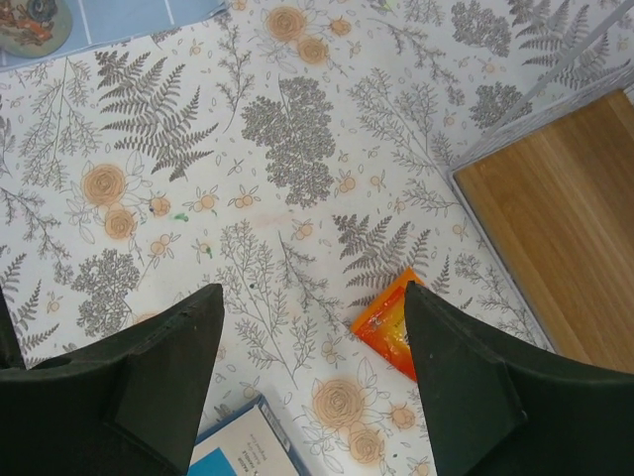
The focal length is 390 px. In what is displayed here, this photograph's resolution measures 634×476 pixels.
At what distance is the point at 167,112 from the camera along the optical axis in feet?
1.22

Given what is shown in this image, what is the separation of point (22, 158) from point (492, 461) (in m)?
0.44

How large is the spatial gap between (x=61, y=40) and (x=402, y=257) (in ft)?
1.28

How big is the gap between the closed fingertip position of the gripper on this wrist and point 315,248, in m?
0.20

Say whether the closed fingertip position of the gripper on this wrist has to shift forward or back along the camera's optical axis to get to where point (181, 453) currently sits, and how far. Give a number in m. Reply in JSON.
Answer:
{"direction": "back", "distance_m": 0.045}

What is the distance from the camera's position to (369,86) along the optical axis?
38.1 centimetres

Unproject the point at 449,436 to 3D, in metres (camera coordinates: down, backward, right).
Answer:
(0.050, -0.100, 0.034)

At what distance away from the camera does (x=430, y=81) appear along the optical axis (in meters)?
0.38

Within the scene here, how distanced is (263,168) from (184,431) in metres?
0.29

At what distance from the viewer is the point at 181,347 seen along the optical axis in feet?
0.34

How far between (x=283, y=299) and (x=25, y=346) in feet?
0.75

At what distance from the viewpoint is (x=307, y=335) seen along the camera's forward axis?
34.1 centimetres

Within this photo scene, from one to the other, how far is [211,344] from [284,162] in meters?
0.26

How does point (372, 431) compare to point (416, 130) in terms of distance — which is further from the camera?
point (416, 130)

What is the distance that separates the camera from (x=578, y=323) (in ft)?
1.10

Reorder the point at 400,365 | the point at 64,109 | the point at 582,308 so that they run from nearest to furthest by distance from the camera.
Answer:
the point at 400,365 < the point at 582,308 < the point at 64,109

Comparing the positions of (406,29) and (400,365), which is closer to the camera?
(400,365)

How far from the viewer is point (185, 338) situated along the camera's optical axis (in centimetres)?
10.6

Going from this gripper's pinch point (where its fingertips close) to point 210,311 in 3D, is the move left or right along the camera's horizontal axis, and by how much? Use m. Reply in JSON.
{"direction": "left", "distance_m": 0.034}

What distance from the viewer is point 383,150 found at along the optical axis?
0.37 meters

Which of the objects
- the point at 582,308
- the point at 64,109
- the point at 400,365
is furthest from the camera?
the point at 64,109

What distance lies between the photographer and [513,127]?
1.104ft

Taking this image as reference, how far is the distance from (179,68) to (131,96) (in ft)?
0.18

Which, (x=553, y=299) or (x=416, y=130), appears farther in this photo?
(x=416, y=130)

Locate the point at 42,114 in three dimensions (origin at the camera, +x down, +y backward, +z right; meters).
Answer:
(-0.122, -0.368, -0.264)

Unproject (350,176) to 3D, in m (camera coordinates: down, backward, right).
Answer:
(-0.062, -0.365, 0.031)

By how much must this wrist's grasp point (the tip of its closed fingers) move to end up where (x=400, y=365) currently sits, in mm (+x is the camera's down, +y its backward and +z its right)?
(81, -166, 69)
